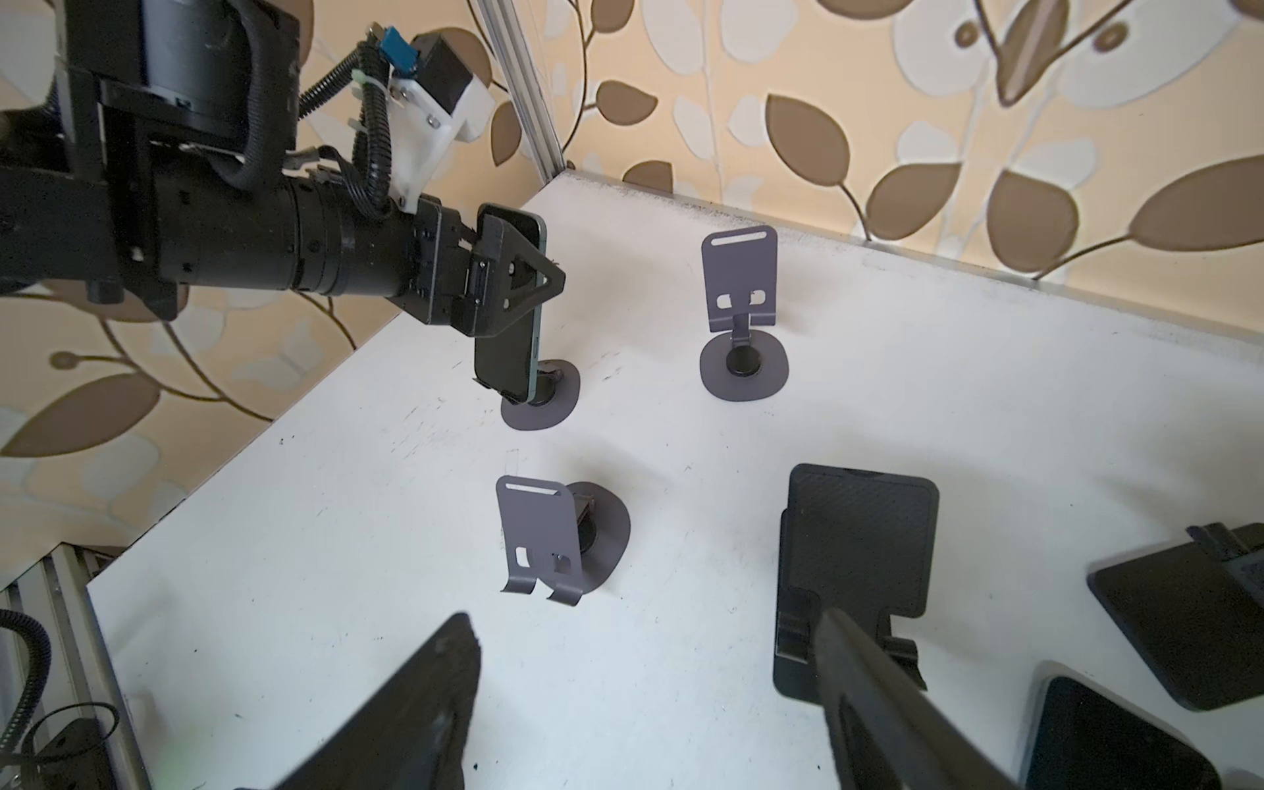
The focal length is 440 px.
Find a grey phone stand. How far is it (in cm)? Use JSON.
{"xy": [563, 525], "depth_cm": 29.2}
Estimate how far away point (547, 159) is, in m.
0.737
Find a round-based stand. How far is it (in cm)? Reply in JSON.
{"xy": [739, 374], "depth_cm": 41.8}
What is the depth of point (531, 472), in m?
0.404
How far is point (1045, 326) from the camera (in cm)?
39.2
